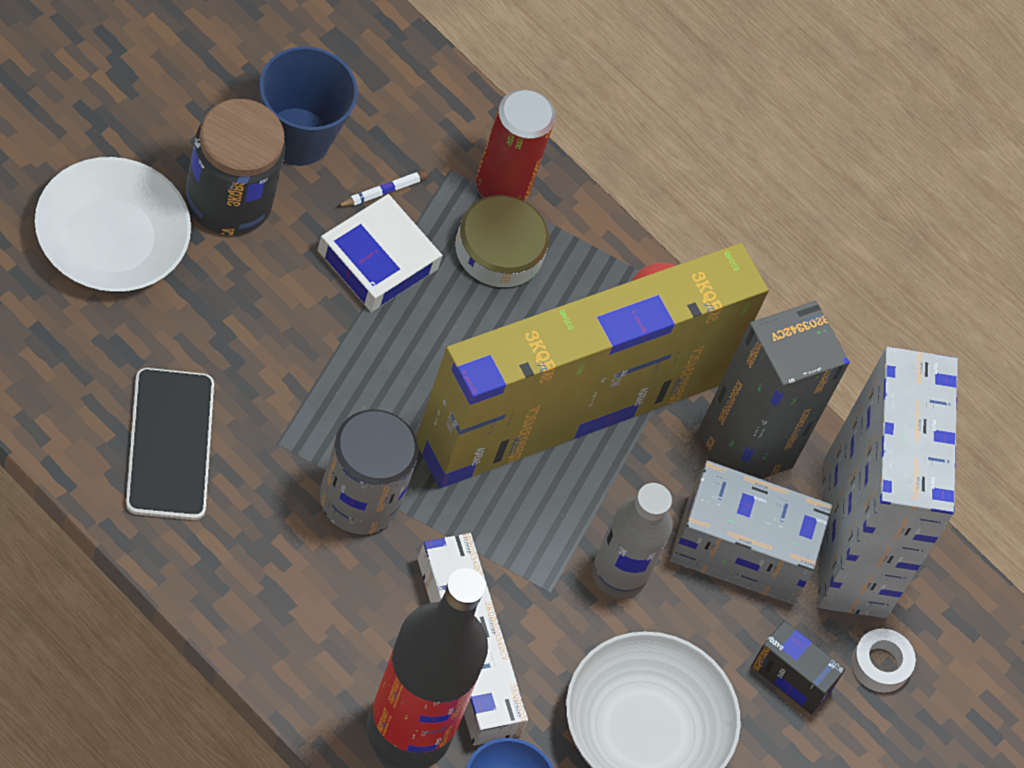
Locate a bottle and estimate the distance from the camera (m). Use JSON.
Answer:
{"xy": [633, 542], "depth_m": 3.241}

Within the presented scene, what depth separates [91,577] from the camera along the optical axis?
3974 millimetres

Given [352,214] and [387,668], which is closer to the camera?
[387,668]

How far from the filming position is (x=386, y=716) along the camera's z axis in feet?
10.356

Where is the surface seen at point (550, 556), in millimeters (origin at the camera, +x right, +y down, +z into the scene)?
(35, 156, 3342)

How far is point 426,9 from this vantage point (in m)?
4.401

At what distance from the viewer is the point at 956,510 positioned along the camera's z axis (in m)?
4.205

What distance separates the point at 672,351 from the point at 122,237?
0.524 meters

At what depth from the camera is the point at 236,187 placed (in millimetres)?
3360

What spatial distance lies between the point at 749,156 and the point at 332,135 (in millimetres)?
1043

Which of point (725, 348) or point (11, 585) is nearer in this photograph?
point (725, 348)

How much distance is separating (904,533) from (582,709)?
0.323m

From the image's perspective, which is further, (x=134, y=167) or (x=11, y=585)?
(x=11, y=585)

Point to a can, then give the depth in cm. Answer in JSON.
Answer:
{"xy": [502, 241], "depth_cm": 344.9}

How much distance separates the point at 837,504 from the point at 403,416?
404 millimetres

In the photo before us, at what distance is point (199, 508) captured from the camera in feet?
10.803

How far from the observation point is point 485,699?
3.222m

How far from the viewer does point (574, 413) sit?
131.72 inches

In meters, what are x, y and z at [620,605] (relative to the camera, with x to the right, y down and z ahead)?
(0.098, 0.200, 3.331)
